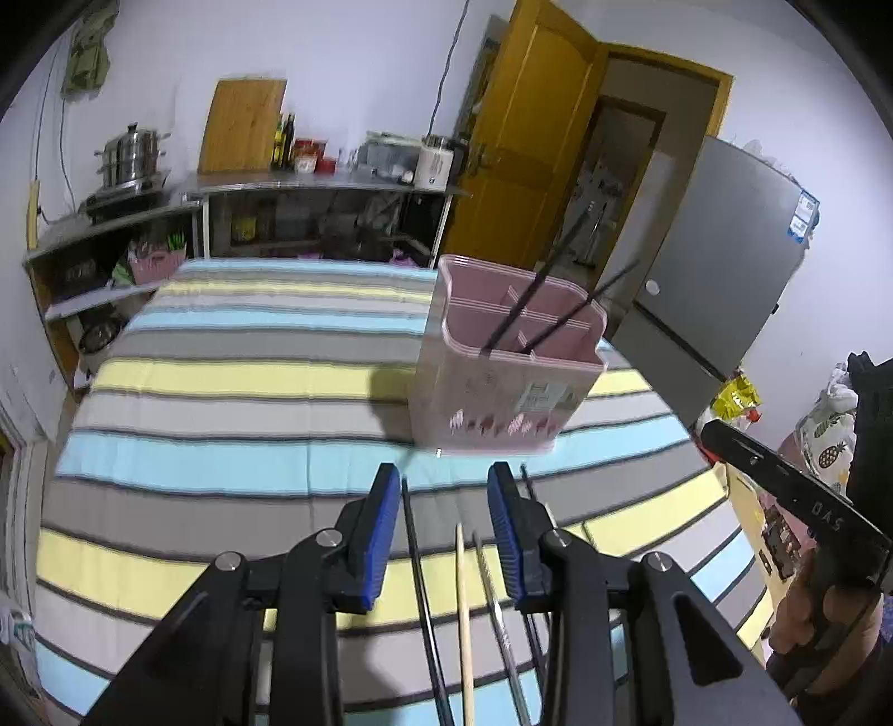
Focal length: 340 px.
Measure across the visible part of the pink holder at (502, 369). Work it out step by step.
True span ≈ 17.6 cm
Opposite edges: (491, 455), (531, 271)
Apparent span = √((531 − 491)² + (455 − 271)²) = 188 px
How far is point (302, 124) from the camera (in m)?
1.11
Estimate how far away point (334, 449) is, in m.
0.27
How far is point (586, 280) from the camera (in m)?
3.32
